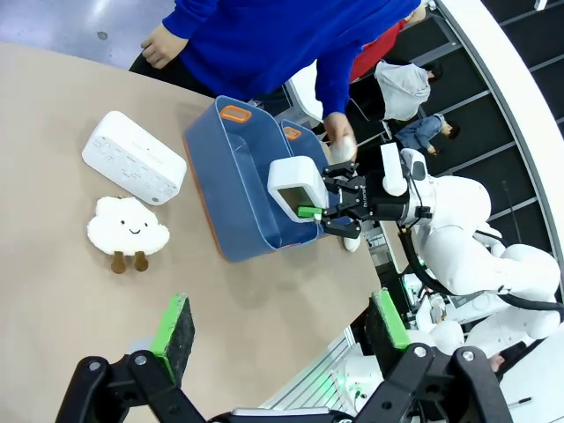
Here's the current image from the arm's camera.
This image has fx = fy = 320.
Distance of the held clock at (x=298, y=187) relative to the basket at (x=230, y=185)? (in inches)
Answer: About 4.1 inches apart.
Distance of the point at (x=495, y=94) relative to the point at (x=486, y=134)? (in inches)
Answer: About 21.6 inches apart.
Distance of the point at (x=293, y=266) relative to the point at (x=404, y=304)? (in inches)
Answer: About 59.0 inches apart.
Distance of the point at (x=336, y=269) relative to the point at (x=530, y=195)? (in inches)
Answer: About 155.6 inches apart.
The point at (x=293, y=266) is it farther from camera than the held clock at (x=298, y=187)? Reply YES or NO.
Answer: YES
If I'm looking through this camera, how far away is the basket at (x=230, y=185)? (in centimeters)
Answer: 48.6 centimeters.
